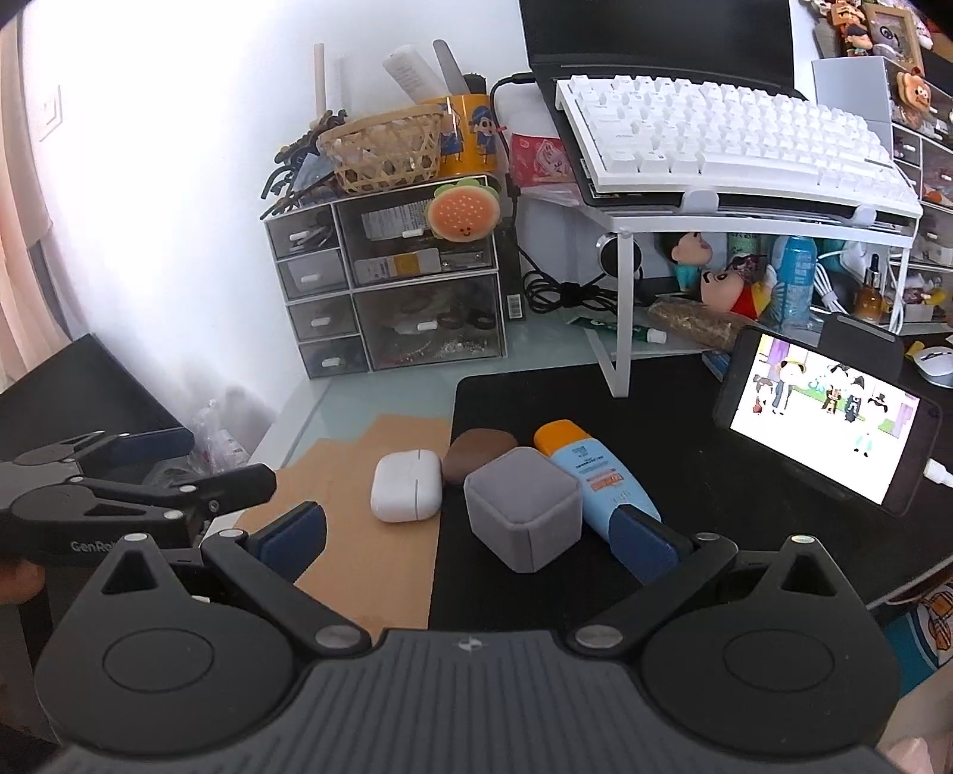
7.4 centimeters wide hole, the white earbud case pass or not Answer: Yes
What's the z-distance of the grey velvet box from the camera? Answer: Roughly 21.4 centimeters
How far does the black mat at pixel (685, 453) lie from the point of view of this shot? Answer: Roughly 28.4 centimeters
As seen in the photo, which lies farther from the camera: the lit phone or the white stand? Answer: The white stand
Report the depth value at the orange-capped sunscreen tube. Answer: Roughly 24.7 centimeters
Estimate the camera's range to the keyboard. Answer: Roughly 24.8 centimeters
